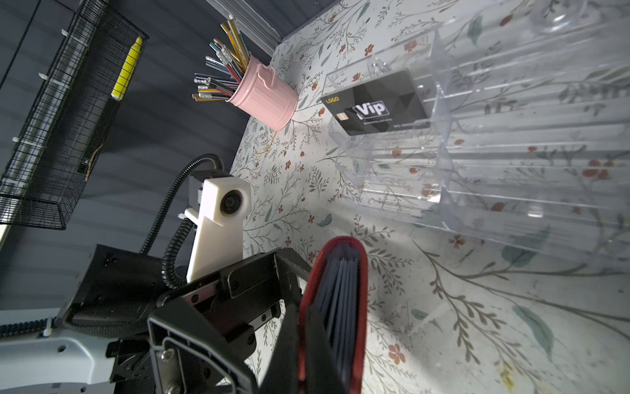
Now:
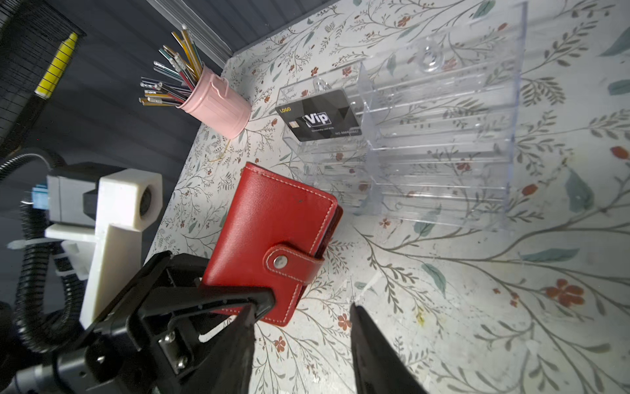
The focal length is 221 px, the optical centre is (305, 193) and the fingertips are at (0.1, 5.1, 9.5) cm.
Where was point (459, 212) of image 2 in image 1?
[583, 240]
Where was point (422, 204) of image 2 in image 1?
[516, 222]
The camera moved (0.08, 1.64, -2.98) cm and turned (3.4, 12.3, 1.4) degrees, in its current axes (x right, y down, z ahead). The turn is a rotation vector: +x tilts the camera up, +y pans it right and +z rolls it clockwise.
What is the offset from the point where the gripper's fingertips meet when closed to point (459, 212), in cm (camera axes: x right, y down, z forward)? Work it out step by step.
Same point in image 1: (583, 240)
Lens distortion: small
With the camera's turn undone = (583, 240) rotated by (-3.4, -12.3, -1.4) degrees = (489, 238)
Disparity in x = 489 - 459 = 30 px
Pixels from centre = 489 - 305 = 184 px
Depth = (focal length · move right - pixels from centre · move ahead) / disparity = (221 · 0.08 - 184 · (-2.98)) / 30 = (17.68 - (-548.32)) / 30 = 566 / 30 = 18.9 cm
Right of the camera = (x - centre x) · depth / focal length = (459 - 305) · 18.9 / 221 = 13.2 cm
Down from the camera = (y - centre y) · depth / focal length = (212 - 193) · 18.9 / 221 = 1.6 cm
From the fingertips = (right, down, depth) - fingertips = (13.2, 1.6, 18.9) - (0.1, 5.1, 9.5) = (13.1, -3.5, 9.4) cm
Would the fingertips close on that exact spot? no
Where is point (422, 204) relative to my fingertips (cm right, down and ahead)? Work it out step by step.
Same point in image 1: (516, 222)
Lens distortion: small
With the camera's turn undone = (516, 222) rotated by (-3.4, -12.3, -1.4) degrees = (442, 226)
Disparity in y = 226 - 204 = 22 px
Pixels from centre = 226 - 193 = 33 px
Depth = (focal length · move down - pixels from centre · move ahead) / disparity = (221 · 1.64 - 33 · (-2.98)) / 22 = (362.44 - (-98.34)) / 22 = 460.78 / 22 = 20.9 cm
Right of the camera = (x - centre x) · depth / focal length = (422 - 305) · 20.9 / 221 = 11.1 cm
Down from the camera = (y - centre y) · depth / focal length = (204 - 193) · 20.9 / 221 = 1.0 cm
From the fingertips = (right, down, depth) - fingertips = (11.1, 1.0, 20.9) - (0.1, 5.1, 9.5) = (11.0, -4.1, 11.4) cm
Would the fingertips close on that exact spot? no
